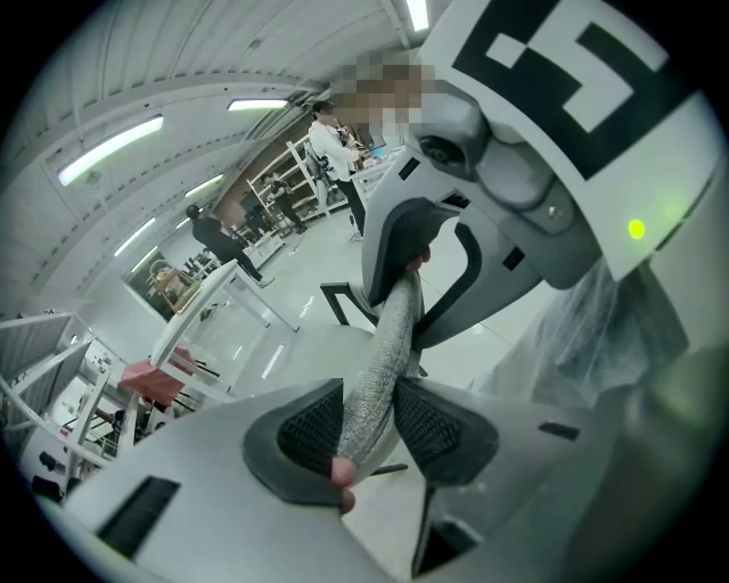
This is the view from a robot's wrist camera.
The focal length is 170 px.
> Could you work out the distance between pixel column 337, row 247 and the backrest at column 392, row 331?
Looks like 242.9 cm.
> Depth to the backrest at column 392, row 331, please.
Roughly 11.0 cm from the viewpoint.
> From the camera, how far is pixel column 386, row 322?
I'd say 11.6 cm.
